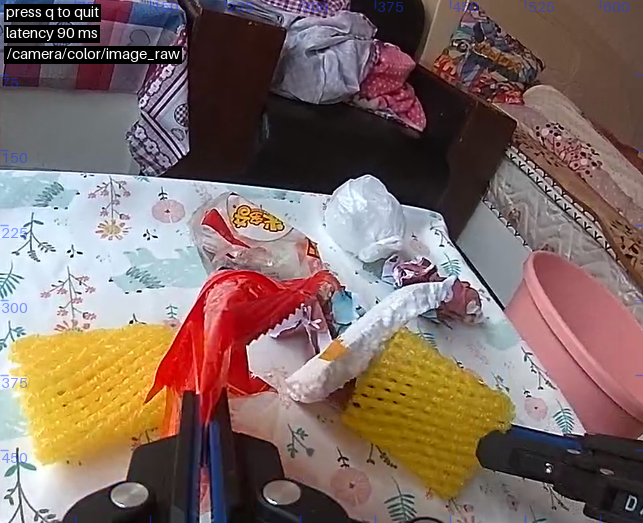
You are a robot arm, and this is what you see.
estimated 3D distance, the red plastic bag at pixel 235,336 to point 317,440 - 11.0cm
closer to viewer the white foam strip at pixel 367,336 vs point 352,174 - The white foam strip at pixel 367,336
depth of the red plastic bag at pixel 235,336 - 13.5cm
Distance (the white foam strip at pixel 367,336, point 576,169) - 134.8cm
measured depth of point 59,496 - 14.1cm
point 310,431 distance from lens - 22.2cm
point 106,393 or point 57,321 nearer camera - Point 106,393
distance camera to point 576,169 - 127.0cm
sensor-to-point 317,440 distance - 22.0cm
